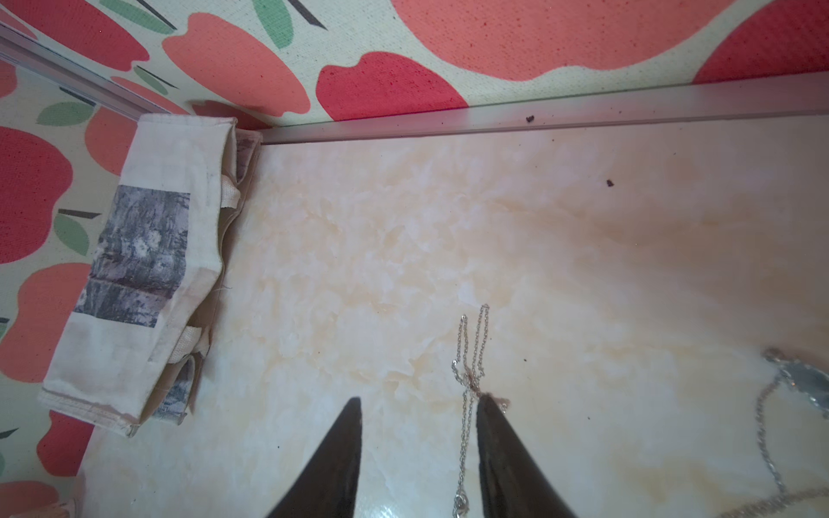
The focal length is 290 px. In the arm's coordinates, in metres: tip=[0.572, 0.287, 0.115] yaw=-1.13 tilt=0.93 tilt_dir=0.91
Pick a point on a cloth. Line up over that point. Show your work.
Cloth: pixel (136, 324)
Where the gripper would land: (499, 390)
Gap right in the image ~ -0.414 m
Gap up in the image ~ 0.047 m
Image right, in the arm's axes = (cos(yaw), sin(yaw)) = (cos(-1.13), sin(-1.13)) = (0.427, -0.904)
Image up, in the arm's axes = (-sin(yaw), cos(yaw)) = (0.904, 0.427)
Move = gap right * image right + gap up * image up = -0.414 * (0.427, -0.904) + 0.047 * (0.904, 0.427) = (-0.134, 0.394) m
Goal = tip + move = (0.572, 0.287) + (-0.134, 0.394) = (0.438, 0.681) m
Length of the move = sqrt((-0.134)**2 + 0.394**2) = 0.416 m
Lined up to begin with (within 0.02 m)? 0.416 >= 0.02, so no
